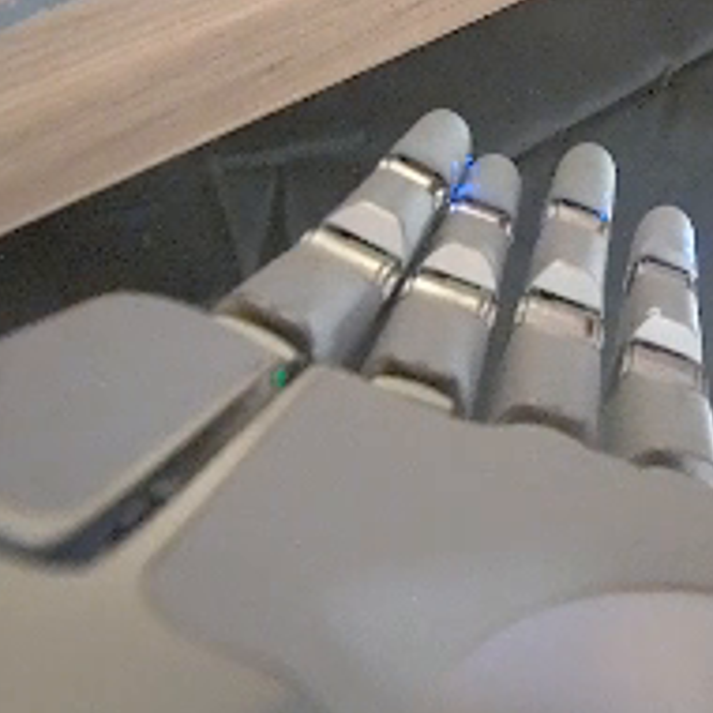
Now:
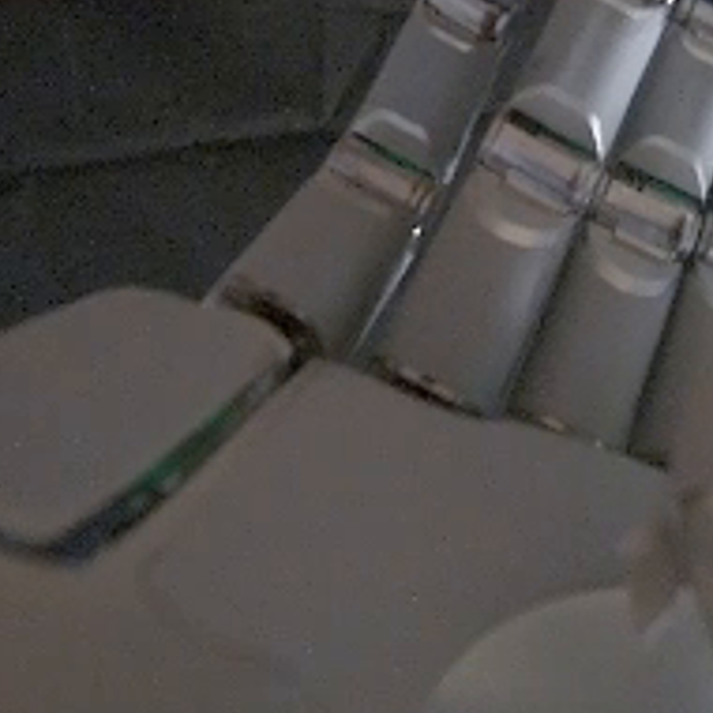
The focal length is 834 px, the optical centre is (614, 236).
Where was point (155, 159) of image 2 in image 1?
hidden
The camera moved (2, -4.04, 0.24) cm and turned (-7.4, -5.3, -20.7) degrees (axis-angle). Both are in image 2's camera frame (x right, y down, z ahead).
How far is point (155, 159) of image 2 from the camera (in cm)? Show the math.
In image 1: hidden, so can't triangulate
Estimated depth ≈ 53.1 cm
